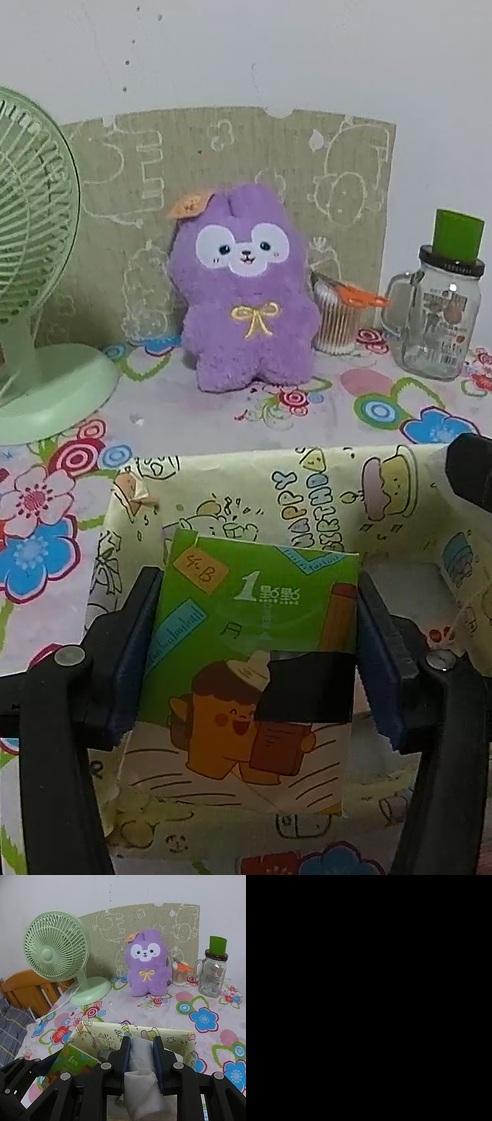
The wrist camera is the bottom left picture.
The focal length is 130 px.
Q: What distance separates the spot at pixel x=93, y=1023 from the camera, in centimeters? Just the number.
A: 22.6
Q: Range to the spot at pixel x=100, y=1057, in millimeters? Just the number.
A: 266
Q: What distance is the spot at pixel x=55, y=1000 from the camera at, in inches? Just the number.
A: 28.4
